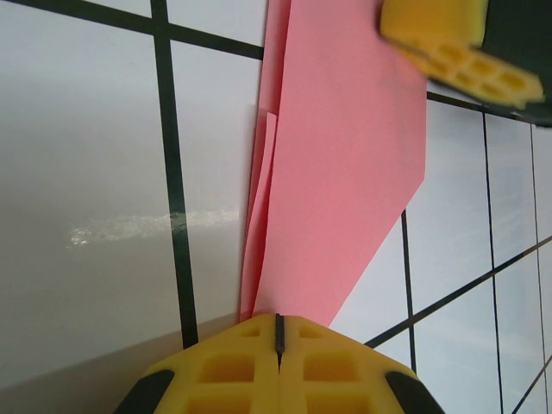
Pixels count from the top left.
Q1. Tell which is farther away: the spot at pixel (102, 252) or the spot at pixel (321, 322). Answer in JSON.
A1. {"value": "spot at pixel (321, 322)"}

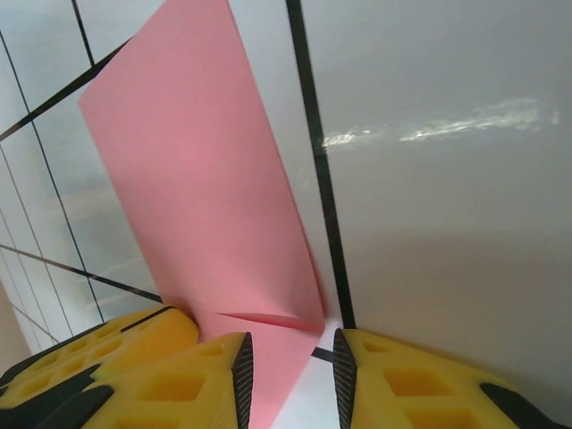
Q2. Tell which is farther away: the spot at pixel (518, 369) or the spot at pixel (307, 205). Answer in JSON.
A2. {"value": "spot at pixel (307, 205)"}

